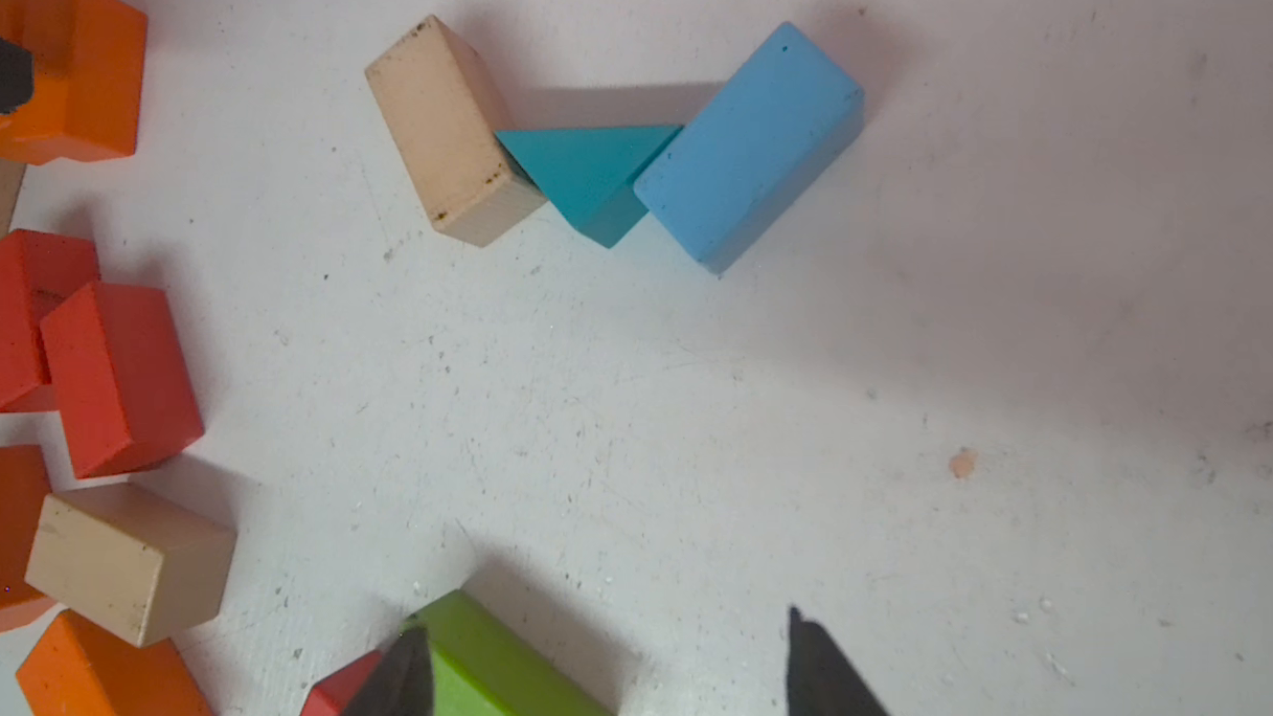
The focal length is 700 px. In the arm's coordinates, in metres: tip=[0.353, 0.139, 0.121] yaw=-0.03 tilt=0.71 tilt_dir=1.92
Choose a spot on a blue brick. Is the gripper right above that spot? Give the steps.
Blue brick: pixel (778, 121)
Spot straight below the gripper: (743, 532)
Gap right in the picture ≈ 0.016 m
Gap up in the picture ≈ 0.099 m
Picture right, in the arm's axes = (cos(yaw), sin(yaw)) = (cos(-0.03), sin(-0.03)) = (1.000, -0.030)
Picture up, in the arm's axes = (-sin(yaw), cos(yaw)) = (0.030, 1.000)
Move = gap right × picture right + gap up × picture up = 0.016 × (1.000, -0.030) + 0.099 × (0.030, 1.000) = (0.019, 0.099) m
Target = tip + move = (0.353, 0.139) + (0.019, 0.099) = (0.372, 0.238) m
Length of the move = √(0.019² + 0.099²) = 0.101 m
Lined up (within 0.02 m)? 0.101 ≥ 0.02, so no
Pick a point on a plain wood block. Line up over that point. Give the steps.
Plain wood block: pixel (130, 558)
Spot straight below the gripper: (743, 532)
Gap right in the picture ≈ -0.195 m
Gap up in the picture ≈ -0.015 m
Picture right, in the arm's axes = (cos(yaw), sin(yaw)) = (cos(-0.03), sin(-0.03)) = (1.000, -0.030)
Picture up, in the arm's axes = (-sin(yaw), cos(yaw)) = (0.030, 1.000)
Move = gap right × picture right + gap up × picture up = -0.195 × (1.000, -0.030) + (-0.015) × (0.030, 1.000) = (-0.195, -0.009) m
Target = tip + move = (0.353, 0.139) + (-0.195, -0.009) = (0.158, 0.130) m
Length of the move = √((-0.195)² + (-0.009)²) = 0.195 m
Lined up already (within 0.02 m)? 0.195 ≥ 0.02, so no
